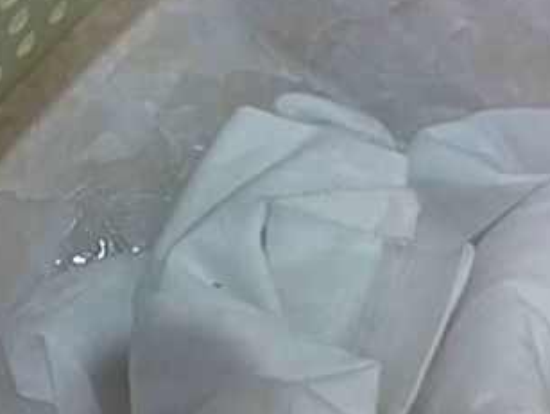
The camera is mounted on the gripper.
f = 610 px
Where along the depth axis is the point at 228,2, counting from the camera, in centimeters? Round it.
~22 cm
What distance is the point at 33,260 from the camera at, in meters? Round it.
~0.18 m
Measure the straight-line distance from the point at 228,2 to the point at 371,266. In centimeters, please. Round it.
~13 cm
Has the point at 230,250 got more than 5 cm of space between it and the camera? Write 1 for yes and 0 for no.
1
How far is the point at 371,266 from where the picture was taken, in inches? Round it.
~5 in
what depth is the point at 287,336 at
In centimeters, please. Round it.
~12 cm
